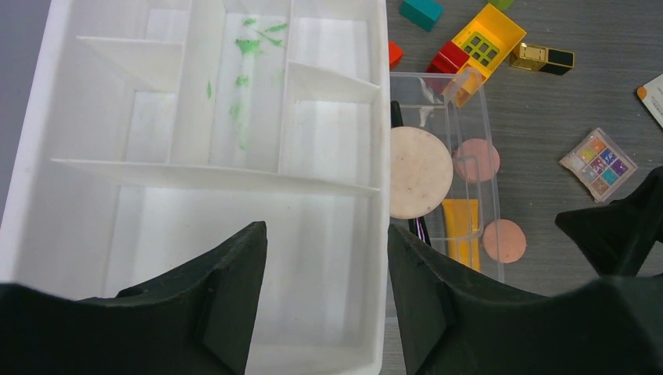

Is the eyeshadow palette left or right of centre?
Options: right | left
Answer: right
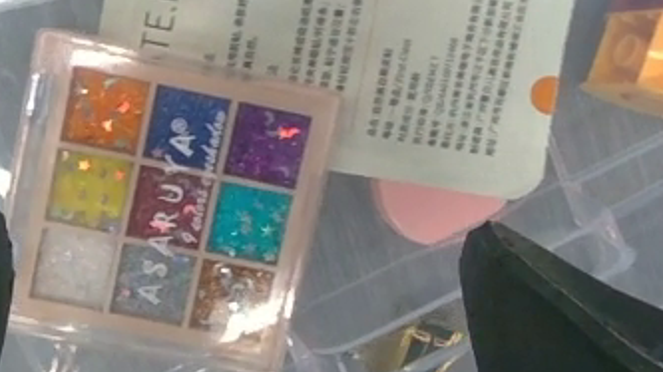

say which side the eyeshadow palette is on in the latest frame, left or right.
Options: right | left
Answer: left
